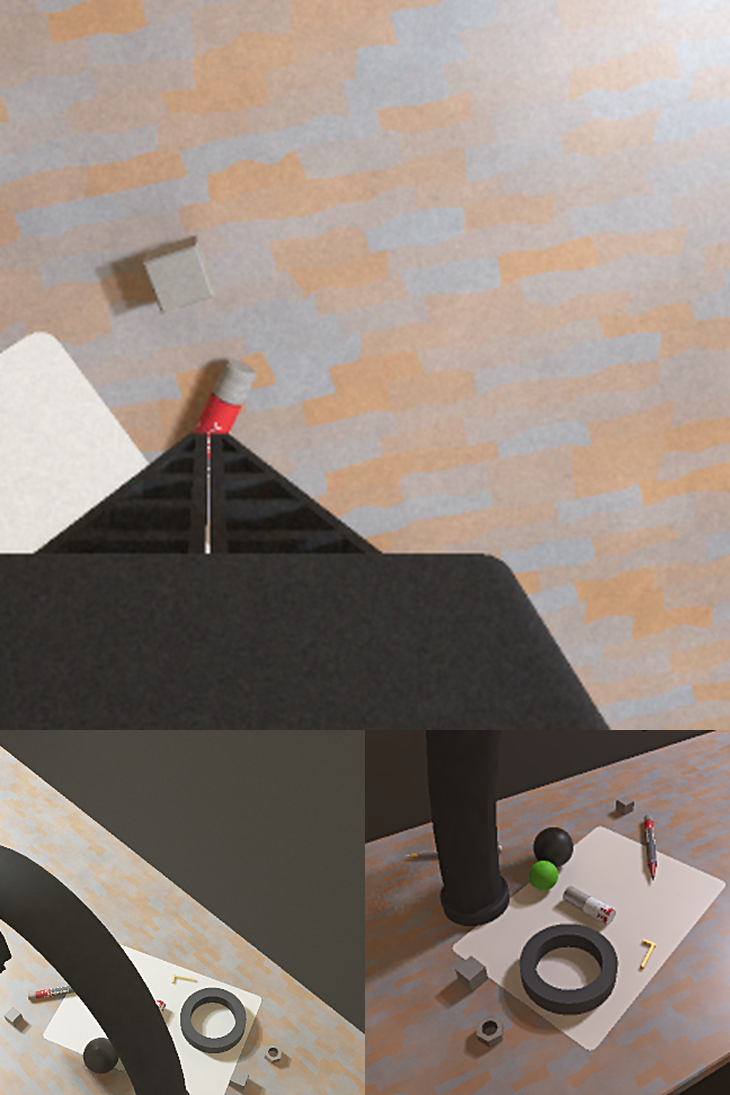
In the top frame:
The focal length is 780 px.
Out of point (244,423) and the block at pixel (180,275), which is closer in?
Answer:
block at pixel (180,275)
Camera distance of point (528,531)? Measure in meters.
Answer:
0.358
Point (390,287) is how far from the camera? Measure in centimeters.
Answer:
30.8
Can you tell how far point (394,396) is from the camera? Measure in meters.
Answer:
0.325
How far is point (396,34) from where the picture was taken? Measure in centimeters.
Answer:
27.6
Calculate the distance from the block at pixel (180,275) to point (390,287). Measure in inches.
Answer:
3.3
